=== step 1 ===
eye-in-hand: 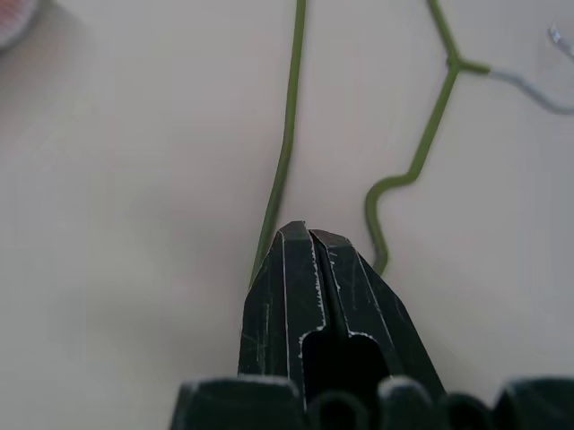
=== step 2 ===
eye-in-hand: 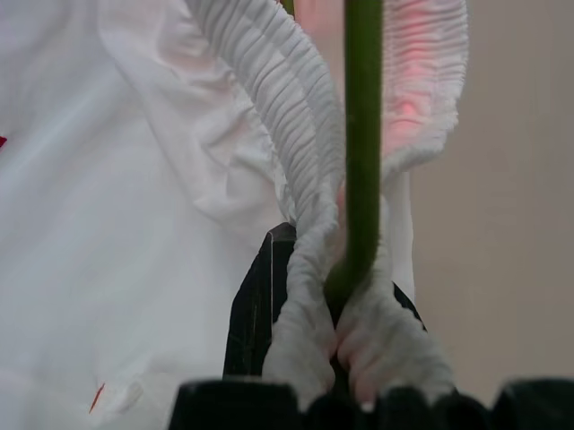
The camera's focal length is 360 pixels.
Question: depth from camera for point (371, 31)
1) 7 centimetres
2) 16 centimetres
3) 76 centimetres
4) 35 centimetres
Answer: 1

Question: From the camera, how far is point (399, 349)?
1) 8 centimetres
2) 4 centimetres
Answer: 1

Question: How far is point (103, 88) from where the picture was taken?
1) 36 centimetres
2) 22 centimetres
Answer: 2

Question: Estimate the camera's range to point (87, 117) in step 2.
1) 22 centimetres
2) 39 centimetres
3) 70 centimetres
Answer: 1

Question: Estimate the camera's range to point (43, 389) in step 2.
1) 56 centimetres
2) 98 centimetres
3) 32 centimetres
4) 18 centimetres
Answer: 4

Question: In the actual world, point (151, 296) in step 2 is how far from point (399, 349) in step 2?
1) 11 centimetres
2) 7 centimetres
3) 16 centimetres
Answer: 3

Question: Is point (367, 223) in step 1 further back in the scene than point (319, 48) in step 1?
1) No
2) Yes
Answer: 1

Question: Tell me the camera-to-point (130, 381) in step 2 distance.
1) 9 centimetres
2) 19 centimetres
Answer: 2

